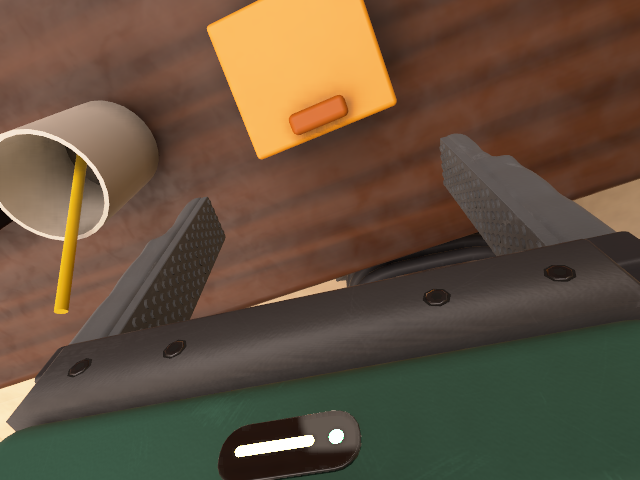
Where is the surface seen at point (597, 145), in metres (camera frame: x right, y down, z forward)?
(0.317, -0.108, 0.440)

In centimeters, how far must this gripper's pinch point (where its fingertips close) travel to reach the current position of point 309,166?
27.7

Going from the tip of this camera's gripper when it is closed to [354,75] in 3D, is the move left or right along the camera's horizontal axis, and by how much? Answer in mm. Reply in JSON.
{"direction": "right", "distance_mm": 26}

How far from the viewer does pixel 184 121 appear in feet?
1.402

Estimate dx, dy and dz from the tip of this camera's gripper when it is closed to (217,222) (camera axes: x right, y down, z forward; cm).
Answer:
(-5.3, 1.5, 0.6)

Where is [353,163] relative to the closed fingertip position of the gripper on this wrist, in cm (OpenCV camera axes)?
(3.7, -6.6, 26.7)

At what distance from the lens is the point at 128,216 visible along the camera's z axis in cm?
48.7

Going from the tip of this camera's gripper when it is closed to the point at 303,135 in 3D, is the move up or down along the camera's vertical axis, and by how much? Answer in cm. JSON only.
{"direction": "up", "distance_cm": 6.7}

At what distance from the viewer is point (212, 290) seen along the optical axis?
0.546 meters

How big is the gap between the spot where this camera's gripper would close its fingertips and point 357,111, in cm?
16.5

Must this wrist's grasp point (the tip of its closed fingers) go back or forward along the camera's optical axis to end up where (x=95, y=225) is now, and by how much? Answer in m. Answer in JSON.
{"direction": "forward", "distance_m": 0.178}

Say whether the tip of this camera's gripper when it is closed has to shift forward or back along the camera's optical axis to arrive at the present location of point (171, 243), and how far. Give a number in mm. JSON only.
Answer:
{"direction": "back", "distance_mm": 37}

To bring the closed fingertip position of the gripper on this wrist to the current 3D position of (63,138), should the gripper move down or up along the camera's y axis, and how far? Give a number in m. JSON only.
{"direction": "up", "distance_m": 0.059}

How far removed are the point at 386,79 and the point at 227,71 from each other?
0.135 metres

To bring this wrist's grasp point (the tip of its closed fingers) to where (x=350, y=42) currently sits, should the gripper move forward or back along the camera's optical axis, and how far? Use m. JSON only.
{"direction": "forward", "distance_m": 0.128}

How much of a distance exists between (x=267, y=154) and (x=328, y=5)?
0.129 m

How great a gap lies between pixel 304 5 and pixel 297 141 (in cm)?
10.7

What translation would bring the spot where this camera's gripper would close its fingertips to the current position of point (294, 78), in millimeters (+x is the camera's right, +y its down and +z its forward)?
(-24, -113, 140)

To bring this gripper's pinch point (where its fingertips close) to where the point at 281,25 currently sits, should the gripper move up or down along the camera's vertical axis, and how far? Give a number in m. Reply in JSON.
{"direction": "up", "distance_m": 0.153}

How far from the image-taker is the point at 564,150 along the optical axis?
1.452 feet
